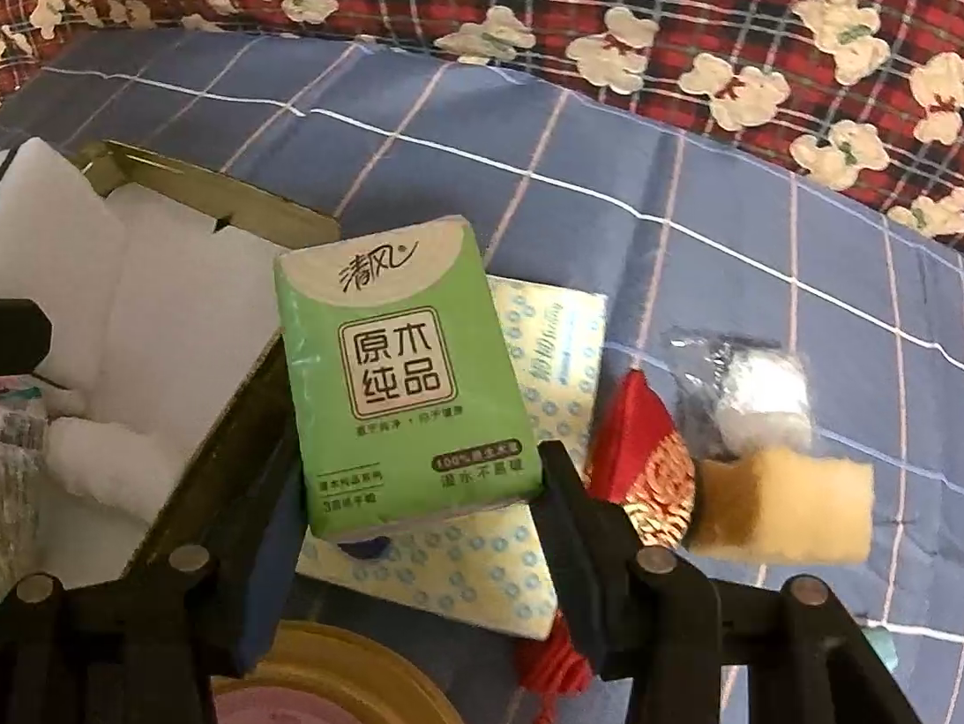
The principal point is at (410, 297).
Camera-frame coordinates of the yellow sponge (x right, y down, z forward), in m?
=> (0.126, 0.067, 0.152)
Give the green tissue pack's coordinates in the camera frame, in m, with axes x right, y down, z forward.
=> (-0.002, 0.019, 0.109)
